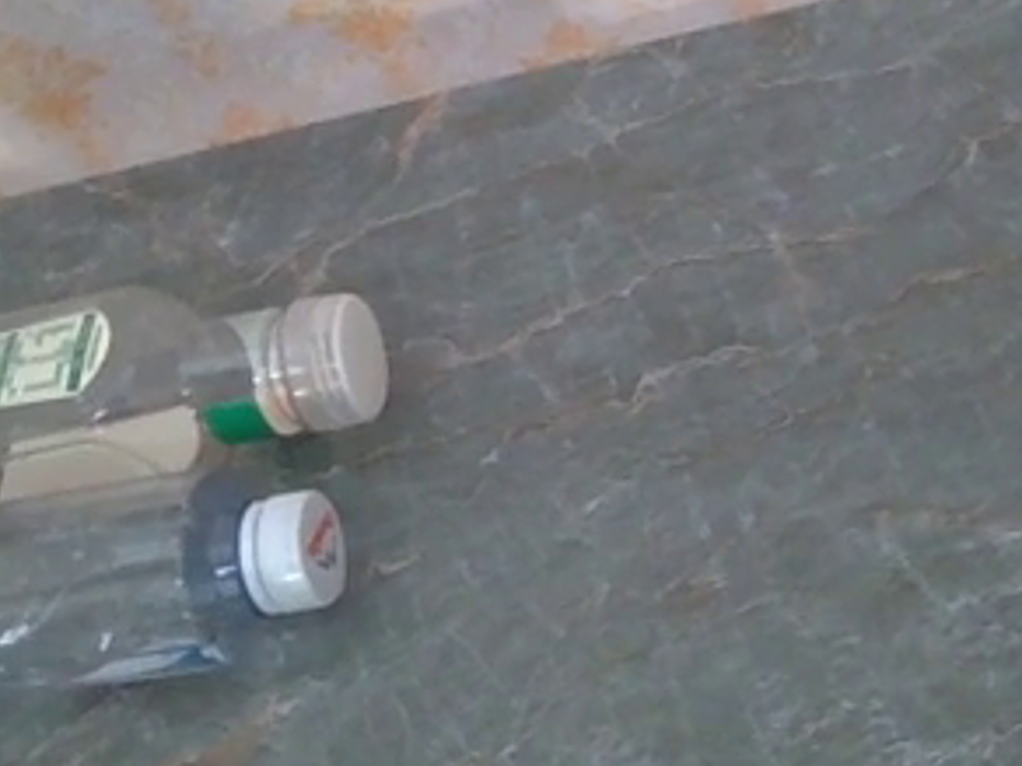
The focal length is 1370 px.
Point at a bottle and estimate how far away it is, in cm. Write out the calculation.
Position in the image: (148, 589)
Opposite edges: (23, 521), (49, 687)
Size in pixels = √((49 - 23)² + (687 - 521)²) = 168 px
Actual size ≈ 4.8 cm
Depth = focal length × actual size / size in pixels = 1370 × 4.8 / 168 = 39.1 cm
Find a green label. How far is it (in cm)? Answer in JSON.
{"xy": [36, 362], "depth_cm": 41.6}
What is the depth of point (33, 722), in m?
0.41
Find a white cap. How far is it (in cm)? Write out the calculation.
Position in the image: (288, 536)
Opposite edges: (282, 494), (301, 608)
Size in pixels = √((301 - 282)² + (608 - 494)²) = 116 px
Actual size ≈ 3.1 cm
Depth = focal length × actual size / size in pixels = 1370 × 3.1 / 116 = 36.6 cm
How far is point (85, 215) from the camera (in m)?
0.55
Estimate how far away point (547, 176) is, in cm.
48.3
